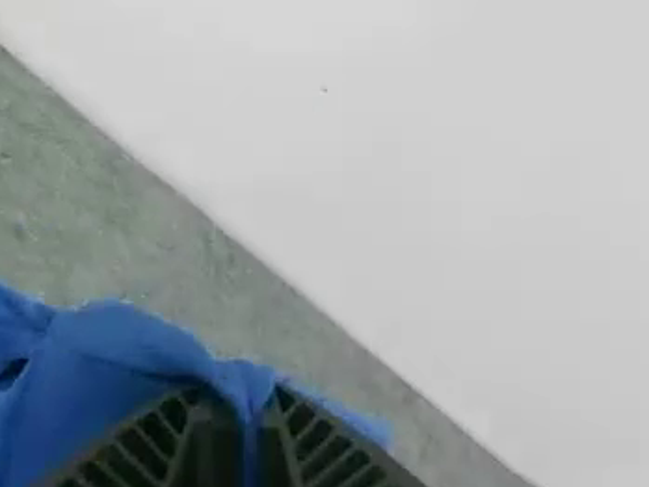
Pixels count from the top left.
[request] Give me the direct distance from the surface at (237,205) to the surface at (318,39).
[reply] approx 0.131 m
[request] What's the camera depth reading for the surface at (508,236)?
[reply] Estimated at 0.504 m.
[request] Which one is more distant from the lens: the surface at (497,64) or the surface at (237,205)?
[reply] Looks like the surface at (237,205).
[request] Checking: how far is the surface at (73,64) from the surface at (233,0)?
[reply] Around 0.112 m, point to point.
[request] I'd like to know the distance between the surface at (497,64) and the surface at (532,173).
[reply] Roughly 0.071 m.
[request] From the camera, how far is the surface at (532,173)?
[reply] Roughly 0.472 m from the viewpoint.
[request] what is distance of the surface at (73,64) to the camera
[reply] It's about 0.491 m away.
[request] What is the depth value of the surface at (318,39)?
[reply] About 0.448 m.
